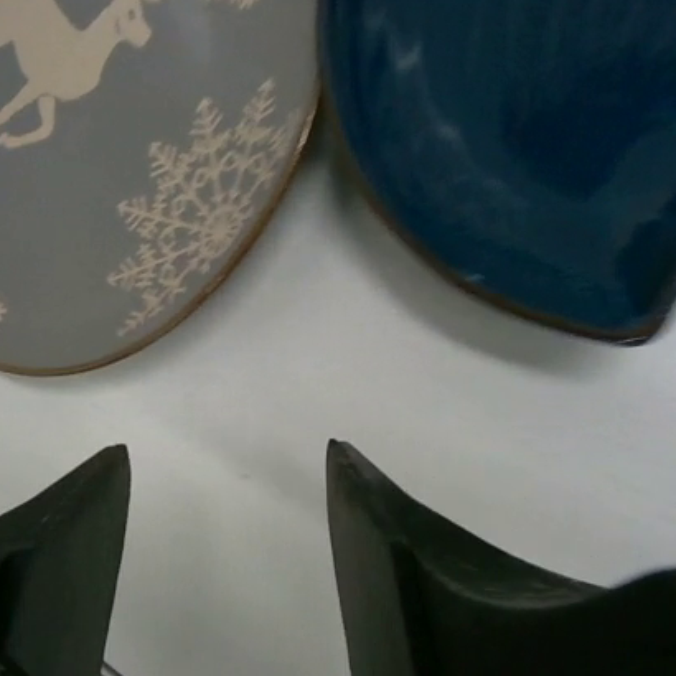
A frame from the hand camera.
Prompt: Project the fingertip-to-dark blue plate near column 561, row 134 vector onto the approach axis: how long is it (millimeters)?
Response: It's 53 mm.

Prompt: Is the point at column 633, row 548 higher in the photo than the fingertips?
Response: No.

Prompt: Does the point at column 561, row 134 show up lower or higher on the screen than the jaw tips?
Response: The point at column 561, row 134 is higher in the shot.

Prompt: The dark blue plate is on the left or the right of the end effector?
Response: Right for the dark blue plate.

